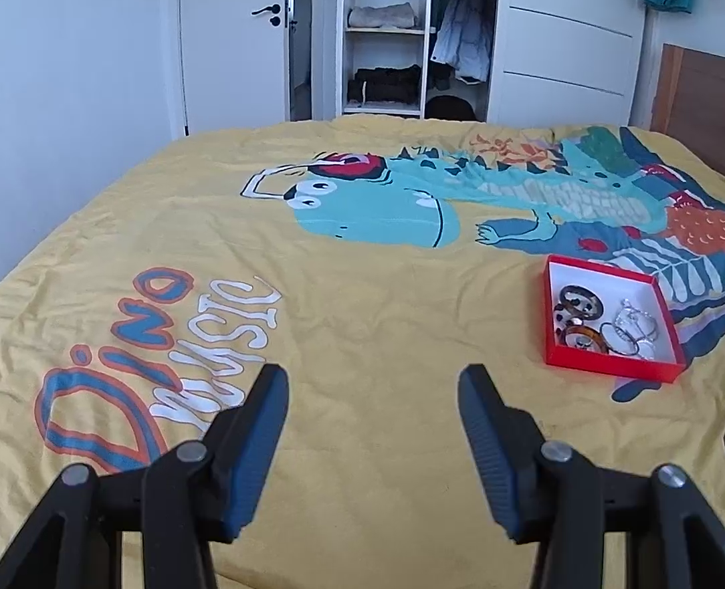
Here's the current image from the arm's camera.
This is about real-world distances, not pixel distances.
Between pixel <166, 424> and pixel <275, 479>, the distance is 0.132 m.
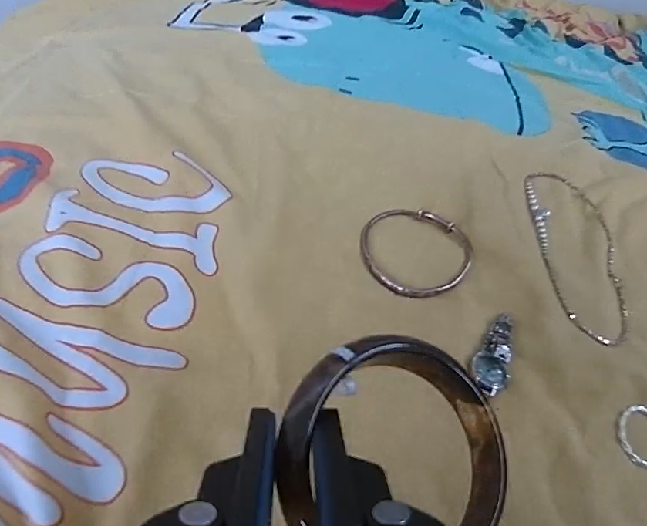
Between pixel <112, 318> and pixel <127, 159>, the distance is 0.143 m.
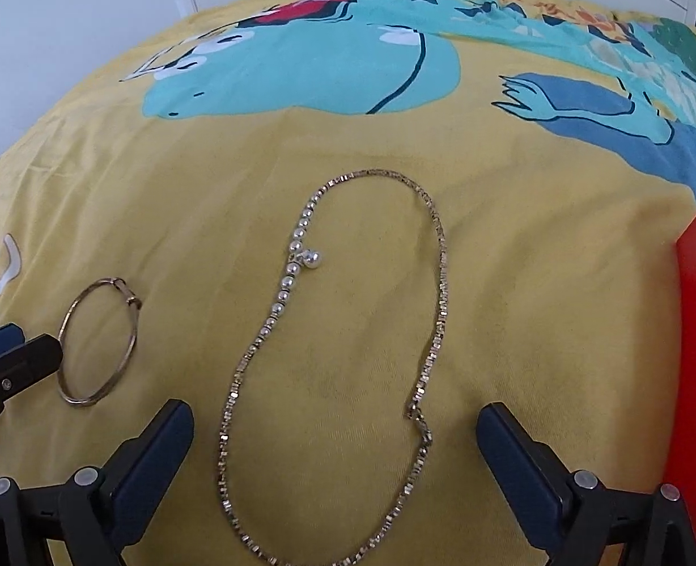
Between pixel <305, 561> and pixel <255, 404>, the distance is 0.056 m.
